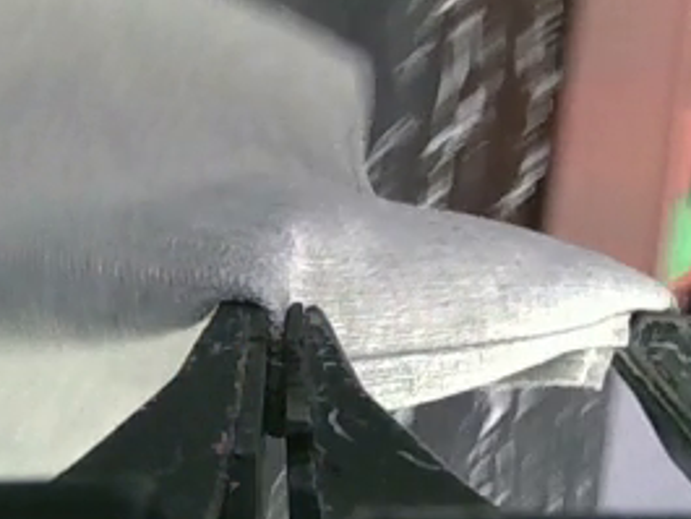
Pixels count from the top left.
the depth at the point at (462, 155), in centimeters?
57.4 centimeters.
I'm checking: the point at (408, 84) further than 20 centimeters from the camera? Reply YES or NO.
YES.
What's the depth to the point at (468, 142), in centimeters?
57.5 centimeters.
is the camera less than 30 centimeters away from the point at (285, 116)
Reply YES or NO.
NO.
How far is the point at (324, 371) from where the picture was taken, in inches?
4.4 inches.
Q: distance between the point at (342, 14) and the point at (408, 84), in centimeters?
7.0 centimeters.
